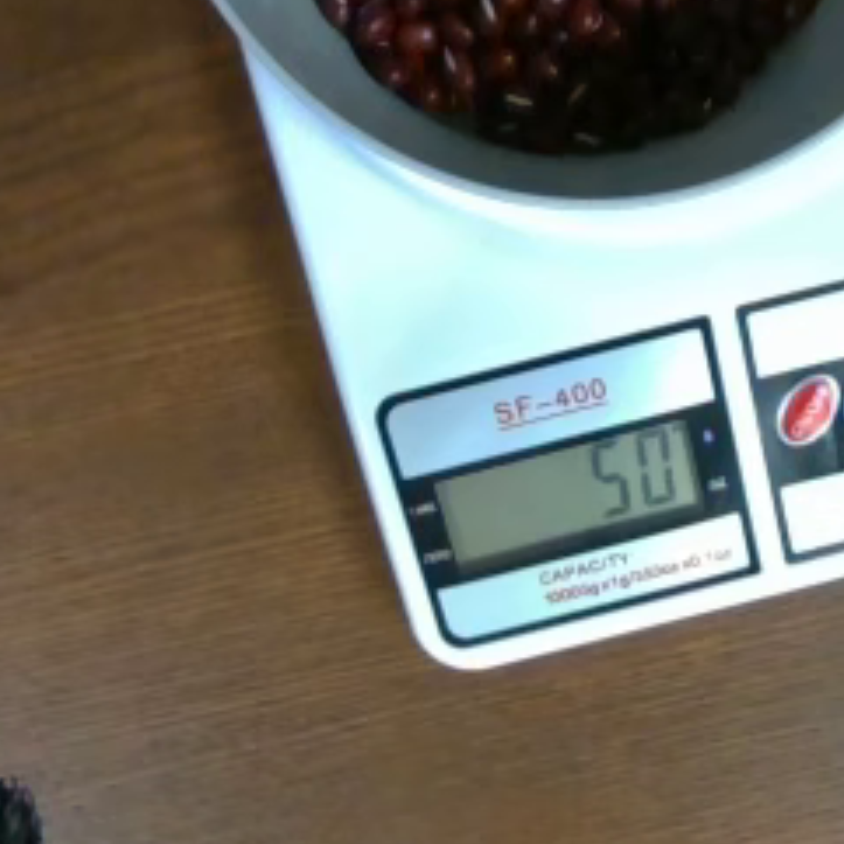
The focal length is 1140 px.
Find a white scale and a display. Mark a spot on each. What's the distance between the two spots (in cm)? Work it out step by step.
White scale: at (726, 414), depth ≈ 23.0 cm
Display: at (618, 481), depth ≈ 23.2 cm
Difference across the image ≈ 2.6 cm
Depth difference = 23.2 - 23.0 = 0.2 cm
Distance = sqrt(difference across the image^2 + depth difference^2) = sqrt(2.6^2 + 0.2^2) = 2.6 cm
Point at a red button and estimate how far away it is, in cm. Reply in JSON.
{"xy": [814, 404], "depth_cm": 23.1}
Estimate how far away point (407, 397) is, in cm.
22.4
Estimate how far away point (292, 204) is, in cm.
21.6
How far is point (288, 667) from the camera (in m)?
0.253
